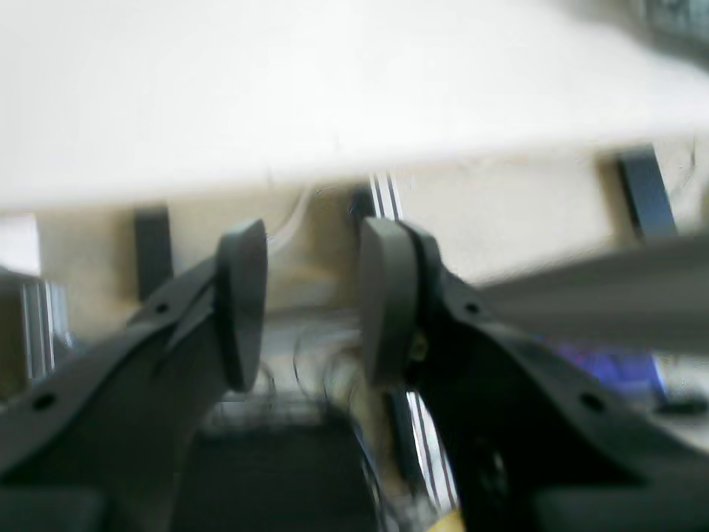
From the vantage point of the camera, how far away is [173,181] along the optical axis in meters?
0.195

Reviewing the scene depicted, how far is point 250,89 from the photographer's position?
8.10 inches

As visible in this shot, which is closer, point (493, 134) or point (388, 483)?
point (493, 134)

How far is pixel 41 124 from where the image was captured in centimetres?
19.3

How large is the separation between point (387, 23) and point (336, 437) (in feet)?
2.443

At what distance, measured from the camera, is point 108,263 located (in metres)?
0.979

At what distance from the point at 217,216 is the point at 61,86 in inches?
33.07

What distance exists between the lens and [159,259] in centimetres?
98.2

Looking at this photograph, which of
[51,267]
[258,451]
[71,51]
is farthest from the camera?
[51,267]

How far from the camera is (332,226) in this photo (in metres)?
1.009

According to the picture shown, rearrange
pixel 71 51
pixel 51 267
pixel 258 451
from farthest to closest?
pixel 51 267 → pixel 258 451 → pixel 71 51

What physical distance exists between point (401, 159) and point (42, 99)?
0.188 meters

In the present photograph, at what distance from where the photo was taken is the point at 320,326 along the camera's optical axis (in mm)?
920

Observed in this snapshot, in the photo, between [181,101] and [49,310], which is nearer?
[181,101]

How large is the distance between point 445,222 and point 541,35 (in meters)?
0.815

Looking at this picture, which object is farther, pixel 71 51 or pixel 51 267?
pixel 51 267

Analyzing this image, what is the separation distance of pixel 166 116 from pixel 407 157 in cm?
12.5

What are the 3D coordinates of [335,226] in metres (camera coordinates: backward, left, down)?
(-1.009, 0.050, -0.099)

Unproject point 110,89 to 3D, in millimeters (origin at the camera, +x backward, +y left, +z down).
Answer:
(-200, 127, -92)

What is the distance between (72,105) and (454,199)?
3.074 feet

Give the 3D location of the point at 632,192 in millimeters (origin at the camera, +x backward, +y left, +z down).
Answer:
(-1059, -694, -184)

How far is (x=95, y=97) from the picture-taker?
19.8cm

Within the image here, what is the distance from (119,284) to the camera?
970 mm
